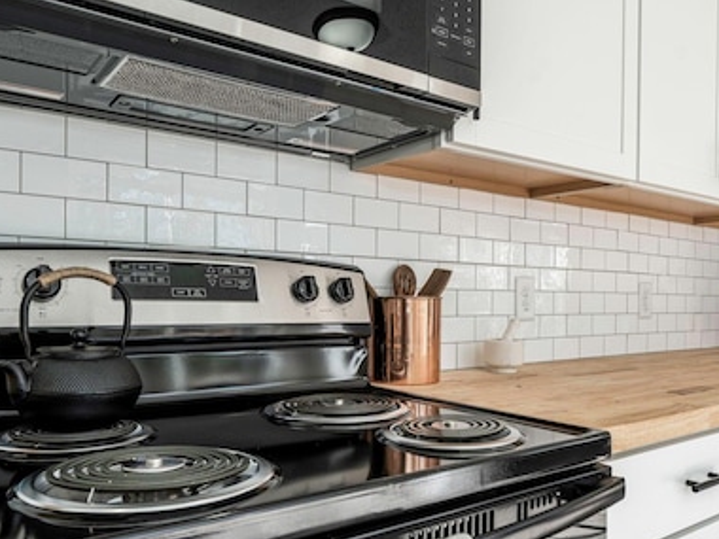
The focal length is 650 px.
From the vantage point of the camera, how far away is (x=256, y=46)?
984mm

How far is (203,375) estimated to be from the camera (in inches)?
46.0

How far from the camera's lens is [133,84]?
3.49ft

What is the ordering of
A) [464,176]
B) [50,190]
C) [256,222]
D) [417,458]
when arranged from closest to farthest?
[417,458] < [50,190] < [256,222] < [464,176]

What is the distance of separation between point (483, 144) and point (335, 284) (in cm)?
41

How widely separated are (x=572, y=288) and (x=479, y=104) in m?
0.93

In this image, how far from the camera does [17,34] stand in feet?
2.94

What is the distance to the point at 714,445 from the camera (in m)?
1.17

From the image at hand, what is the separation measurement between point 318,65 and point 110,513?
732mm

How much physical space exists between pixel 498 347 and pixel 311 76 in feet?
2.91

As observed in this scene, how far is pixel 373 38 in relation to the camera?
110 cm

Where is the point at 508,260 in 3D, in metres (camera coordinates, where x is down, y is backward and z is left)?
(-0.03, -1.82, -0.42)

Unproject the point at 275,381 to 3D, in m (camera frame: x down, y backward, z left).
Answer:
(0.21, -1.24, 0.16)

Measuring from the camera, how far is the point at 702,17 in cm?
181

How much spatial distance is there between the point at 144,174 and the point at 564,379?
3.40ft

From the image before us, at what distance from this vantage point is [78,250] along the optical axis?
110 cm

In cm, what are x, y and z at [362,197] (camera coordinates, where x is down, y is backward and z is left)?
(-17, -155, -1)

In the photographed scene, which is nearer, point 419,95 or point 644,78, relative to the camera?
point 419,95

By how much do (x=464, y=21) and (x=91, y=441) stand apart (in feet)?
3.08

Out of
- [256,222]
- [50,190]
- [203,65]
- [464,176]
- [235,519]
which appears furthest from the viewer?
[464,176]

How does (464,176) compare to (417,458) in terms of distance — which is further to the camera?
(464,176)

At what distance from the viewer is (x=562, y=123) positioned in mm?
1447

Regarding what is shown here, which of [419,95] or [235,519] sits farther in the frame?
[419,95]
